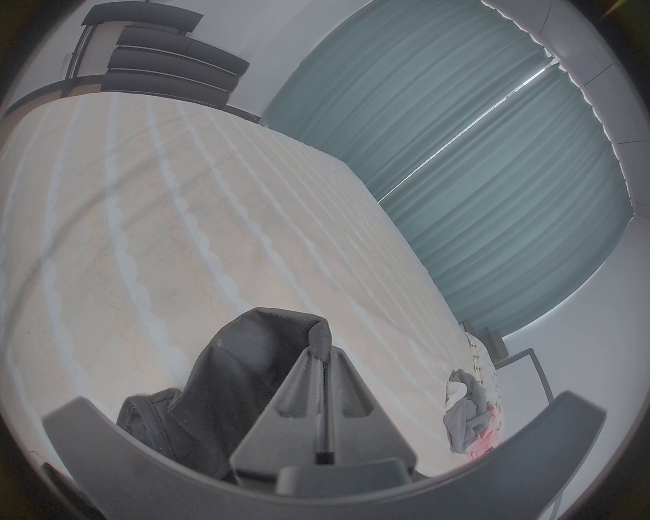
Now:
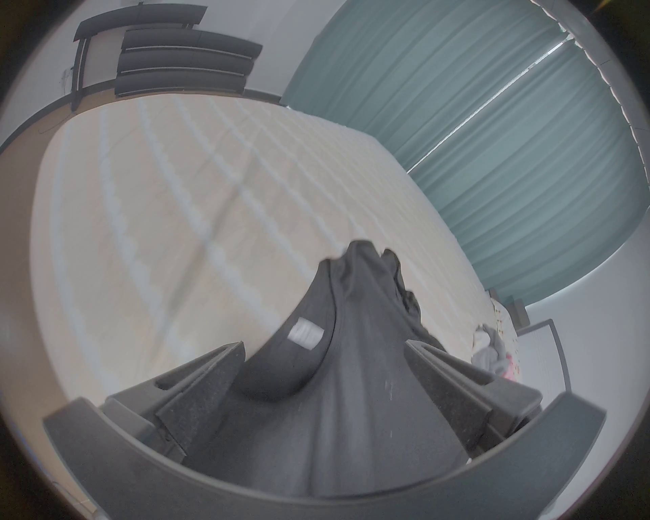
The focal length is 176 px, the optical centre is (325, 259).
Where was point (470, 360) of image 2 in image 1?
[442, 418]
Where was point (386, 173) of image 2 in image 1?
[348, 196]
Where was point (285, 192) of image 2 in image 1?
[169, 201]
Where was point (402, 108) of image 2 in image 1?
[378, 136]
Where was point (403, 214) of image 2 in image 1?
[361, 242]
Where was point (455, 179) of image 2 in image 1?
[427, 209]
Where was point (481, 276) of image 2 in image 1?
[455, 308]
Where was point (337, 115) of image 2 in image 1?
[313, 140]
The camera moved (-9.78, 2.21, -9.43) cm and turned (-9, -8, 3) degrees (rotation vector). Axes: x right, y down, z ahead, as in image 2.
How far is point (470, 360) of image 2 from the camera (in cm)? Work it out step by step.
Same point in image 1: (442, 418)
Lens distortion: too large to triangulate
Depth: about 39.0 cm
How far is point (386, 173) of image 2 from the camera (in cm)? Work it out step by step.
Same point in image 1: (348, 196)
Lens distortion: too large to triangulate
Depth: about 66.6 cm
